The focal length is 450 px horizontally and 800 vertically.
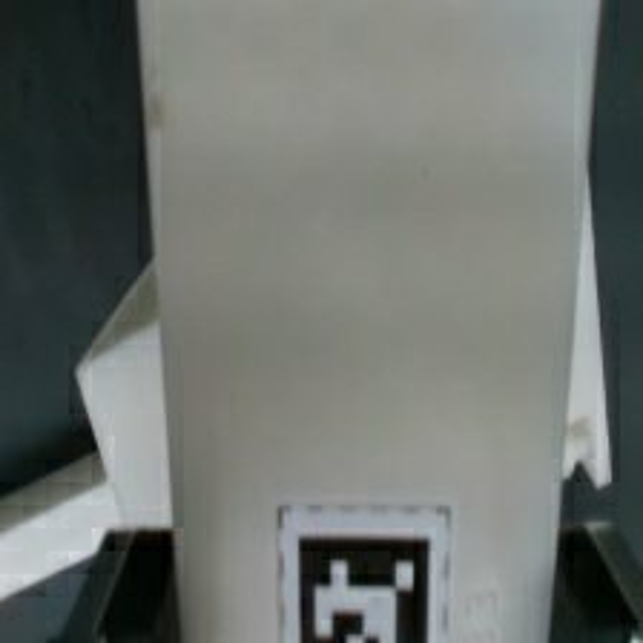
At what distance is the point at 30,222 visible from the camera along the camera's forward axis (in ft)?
0.78

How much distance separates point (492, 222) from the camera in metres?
0.06

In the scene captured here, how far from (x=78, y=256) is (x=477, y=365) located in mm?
235

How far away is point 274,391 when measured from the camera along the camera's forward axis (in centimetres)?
6.4

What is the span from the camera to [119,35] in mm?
221

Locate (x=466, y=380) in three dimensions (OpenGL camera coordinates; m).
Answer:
(0.020, -0.005, -0.064)

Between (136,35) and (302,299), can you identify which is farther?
(136,35)

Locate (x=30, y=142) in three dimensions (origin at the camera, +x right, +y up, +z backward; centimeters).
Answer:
(-15.0, 5.0, -23.0)

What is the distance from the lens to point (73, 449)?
0.26 m

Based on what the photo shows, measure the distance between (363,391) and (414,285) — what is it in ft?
0.04

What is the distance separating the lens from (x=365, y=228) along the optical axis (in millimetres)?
61

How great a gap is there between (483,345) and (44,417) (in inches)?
10.55

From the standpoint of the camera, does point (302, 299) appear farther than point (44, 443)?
No

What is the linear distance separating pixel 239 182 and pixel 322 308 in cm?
1.5

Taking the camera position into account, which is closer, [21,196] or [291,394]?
[291,394]

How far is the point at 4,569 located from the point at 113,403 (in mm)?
184

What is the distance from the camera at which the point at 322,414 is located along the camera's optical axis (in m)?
0.07

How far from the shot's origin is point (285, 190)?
0.06 metres

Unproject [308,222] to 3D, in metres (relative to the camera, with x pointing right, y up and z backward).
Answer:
(-0.002, 0.007, -0.061)

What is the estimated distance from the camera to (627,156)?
23.2cm
